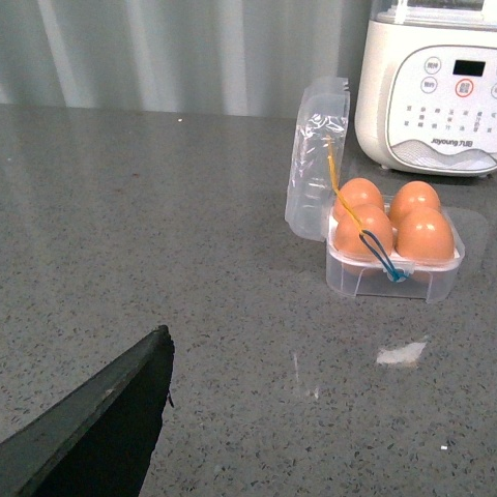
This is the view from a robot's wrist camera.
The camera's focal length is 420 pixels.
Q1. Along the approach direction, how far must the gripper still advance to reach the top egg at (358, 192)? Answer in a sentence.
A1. Ignoring sideways offset, the top egg at (358, 192) is ahead of the fingertips along the gripper's axis by 226 millimetres.

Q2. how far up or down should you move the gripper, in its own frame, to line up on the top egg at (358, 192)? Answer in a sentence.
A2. For the arm to point straight at the top egg at (358, 192), its up/down shift in the gripper frame is 49 millimetres down.

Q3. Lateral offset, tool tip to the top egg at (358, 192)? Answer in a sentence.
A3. I need to move sideways to line up with the top egg at (358, 192), and the move is 34 millimetres right.

